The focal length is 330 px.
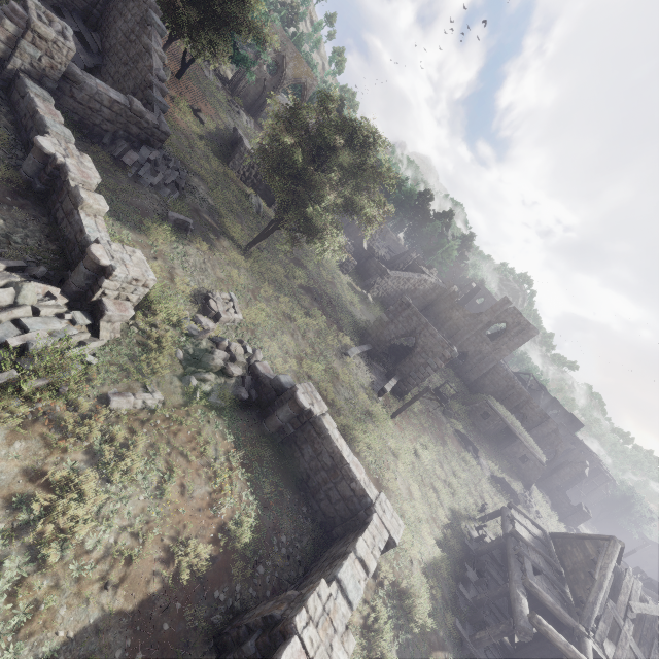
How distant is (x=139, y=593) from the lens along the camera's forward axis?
6496 mm

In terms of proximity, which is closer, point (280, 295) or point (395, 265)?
point (280, 295)

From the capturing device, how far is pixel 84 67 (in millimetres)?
17766

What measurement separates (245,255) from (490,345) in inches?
1372

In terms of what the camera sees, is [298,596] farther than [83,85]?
No

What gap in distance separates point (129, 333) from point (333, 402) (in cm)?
997

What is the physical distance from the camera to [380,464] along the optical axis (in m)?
15.9

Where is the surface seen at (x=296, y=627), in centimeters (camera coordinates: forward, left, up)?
(591, 60, -534)

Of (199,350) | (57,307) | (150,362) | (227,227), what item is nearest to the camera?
(57,307)

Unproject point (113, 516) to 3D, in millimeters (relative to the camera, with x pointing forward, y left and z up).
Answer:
(6934, 4539, -3933)

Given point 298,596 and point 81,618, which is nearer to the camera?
point 81,618

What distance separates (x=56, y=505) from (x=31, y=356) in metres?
3.21

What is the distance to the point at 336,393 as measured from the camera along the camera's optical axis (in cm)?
1756

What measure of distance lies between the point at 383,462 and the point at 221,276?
39.6ft

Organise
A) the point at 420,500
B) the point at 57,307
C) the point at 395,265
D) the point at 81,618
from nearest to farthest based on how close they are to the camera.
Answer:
the point at 81,618
the point at 57,307
the point at 420,500
the point at 395,265

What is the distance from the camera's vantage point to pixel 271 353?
15484 millimetres

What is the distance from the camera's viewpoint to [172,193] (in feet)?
56.5

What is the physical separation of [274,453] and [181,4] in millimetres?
25116

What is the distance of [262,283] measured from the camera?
19.5 metres

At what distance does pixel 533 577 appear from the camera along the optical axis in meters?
14.8

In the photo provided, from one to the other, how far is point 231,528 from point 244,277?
12462 millimetres

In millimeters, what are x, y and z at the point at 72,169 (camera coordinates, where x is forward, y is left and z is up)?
(10094, 7870, 4905)

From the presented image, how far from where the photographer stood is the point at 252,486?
1014 cm
